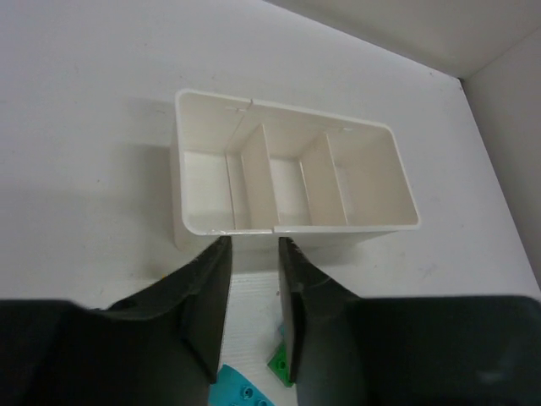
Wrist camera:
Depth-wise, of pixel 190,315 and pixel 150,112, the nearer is pixel 190,315.
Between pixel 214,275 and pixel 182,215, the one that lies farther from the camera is pixel 182,215.
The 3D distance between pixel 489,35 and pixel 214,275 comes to 34.0 inches.
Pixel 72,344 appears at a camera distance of 1.5 inches.
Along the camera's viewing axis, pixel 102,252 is 12.1 inches out.
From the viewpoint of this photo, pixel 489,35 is 27.8 inches away.
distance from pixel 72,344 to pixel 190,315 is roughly 1.7 inches
